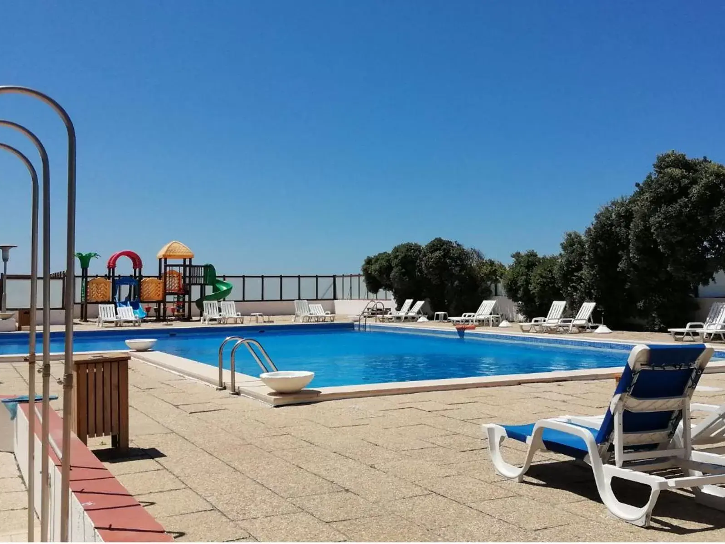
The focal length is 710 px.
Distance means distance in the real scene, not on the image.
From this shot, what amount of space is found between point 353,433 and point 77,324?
18826mm

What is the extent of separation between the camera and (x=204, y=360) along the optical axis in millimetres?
13679

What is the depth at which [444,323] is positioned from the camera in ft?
72.1

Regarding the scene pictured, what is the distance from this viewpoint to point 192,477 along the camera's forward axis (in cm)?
399

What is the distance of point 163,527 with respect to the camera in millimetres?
3090

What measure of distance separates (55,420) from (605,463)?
354 centimetres

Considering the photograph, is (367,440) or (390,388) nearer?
(367,440)

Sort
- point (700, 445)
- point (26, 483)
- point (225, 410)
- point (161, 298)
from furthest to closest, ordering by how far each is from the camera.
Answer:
point (161, 298) > point (225, 410) > point (26, 483) > point (700, 445)

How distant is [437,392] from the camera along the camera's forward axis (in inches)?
284

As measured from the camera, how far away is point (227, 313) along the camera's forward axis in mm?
23127

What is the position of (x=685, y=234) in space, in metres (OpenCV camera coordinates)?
(7.30, -0.86, 15.49)

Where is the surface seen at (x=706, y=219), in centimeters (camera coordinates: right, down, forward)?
(762, -117, 1512)

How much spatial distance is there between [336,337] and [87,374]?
15.0 m

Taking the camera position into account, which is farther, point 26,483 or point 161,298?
point 161,298

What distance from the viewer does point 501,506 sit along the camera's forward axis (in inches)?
129

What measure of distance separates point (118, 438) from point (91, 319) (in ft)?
68.7

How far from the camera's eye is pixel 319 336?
67.1ft

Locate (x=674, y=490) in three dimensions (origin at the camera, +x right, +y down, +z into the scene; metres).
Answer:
(1.59, 1.11, 3.49)

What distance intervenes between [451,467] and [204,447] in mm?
1730

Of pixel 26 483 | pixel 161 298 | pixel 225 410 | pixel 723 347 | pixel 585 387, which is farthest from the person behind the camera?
pixel 161 298

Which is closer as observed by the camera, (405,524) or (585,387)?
(405,524)

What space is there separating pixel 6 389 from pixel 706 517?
24.6ft

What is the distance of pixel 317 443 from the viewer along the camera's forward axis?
4833 millimetres
